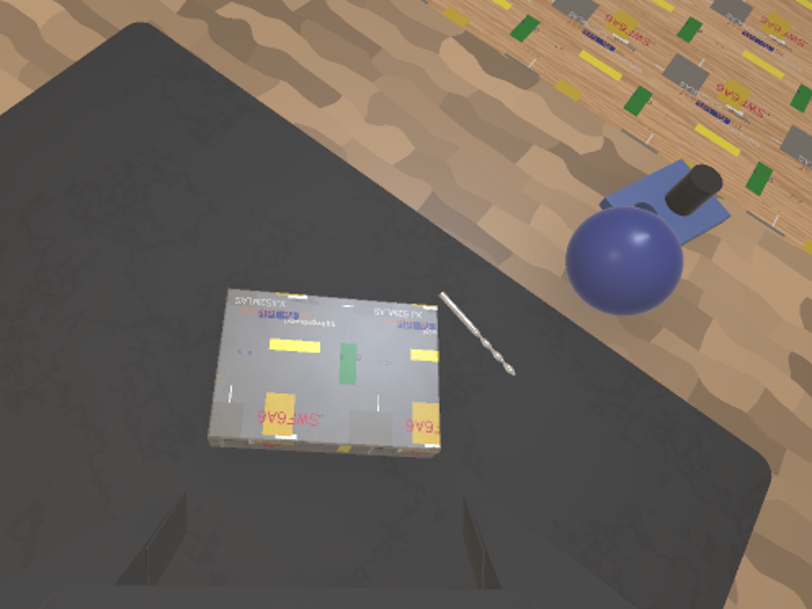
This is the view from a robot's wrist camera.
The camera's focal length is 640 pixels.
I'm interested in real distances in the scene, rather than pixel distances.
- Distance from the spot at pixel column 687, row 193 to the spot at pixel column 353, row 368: 216 mm
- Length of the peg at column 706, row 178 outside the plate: 26 mm
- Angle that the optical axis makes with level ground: 65°
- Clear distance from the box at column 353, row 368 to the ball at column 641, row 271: 73 mm
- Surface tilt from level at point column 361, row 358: 0°
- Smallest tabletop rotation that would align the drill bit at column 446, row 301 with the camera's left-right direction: 48°
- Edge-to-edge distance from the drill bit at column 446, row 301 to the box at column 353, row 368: 14 mm
